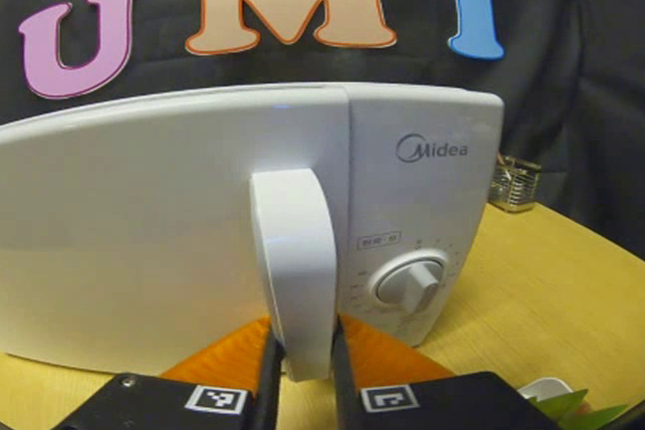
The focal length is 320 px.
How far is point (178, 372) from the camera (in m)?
0.092
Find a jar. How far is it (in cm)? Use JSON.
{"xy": [515, 181], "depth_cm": 44.7}
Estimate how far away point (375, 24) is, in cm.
47.3
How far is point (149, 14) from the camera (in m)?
0.407
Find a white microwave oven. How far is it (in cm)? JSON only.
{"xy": [143, 236], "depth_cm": 11.6}
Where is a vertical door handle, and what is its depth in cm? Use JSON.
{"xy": [291, 266], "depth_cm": 9.2}
